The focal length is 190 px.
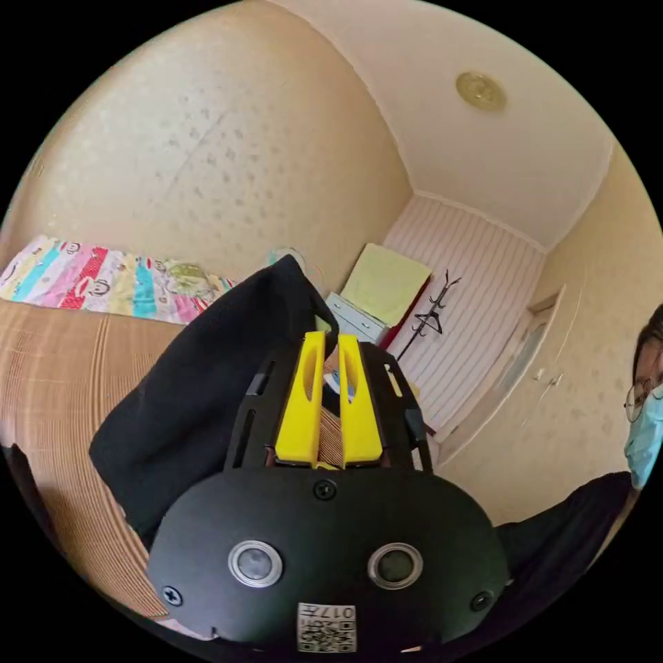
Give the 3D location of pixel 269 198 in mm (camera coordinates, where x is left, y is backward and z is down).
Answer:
(514, -1250, -1103)

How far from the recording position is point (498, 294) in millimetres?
1827

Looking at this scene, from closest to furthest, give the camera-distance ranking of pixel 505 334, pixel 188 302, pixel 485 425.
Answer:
1. pixel 188 302
2. pixel 485 425
3. pixel 505 334

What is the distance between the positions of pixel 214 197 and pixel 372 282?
6.294 ft

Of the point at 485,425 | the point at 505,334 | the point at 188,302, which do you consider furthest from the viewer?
the point at 505,334

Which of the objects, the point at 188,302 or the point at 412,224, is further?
the point at 412,224

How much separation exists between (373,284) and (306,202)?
1262mm

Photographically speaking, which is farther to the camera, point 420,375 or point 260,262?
point 420,375

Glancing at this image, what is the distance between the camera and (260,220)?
131.9 centimetres

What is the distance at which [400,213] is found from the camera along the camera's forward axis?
245.3 cm

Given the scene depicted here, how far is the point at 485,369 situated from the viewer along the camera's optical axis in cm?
192.4

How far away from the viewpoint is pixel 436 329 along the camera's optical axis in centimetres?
215.9

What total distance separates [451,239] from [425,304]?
3.264 ft

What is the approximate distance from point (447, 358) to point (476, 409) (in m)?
0.722

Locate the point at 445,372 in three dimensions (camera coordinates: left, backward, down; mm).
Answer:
(-1386, -2179, 421)

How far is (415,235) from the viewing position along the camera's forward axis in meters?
2.357

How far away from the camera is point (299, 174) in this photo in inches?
49.44

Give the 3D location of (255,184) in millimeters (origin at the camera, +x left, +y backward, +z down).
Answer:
(591, -1103, -1141)

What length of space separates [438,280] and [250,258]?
85.04 inches

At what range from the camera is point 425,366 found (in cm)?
230.3

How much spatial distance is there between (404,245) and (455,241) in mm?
715

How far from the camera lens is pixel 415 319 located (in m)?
2.333

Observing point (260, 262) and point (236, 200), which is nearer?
point (236, 200)
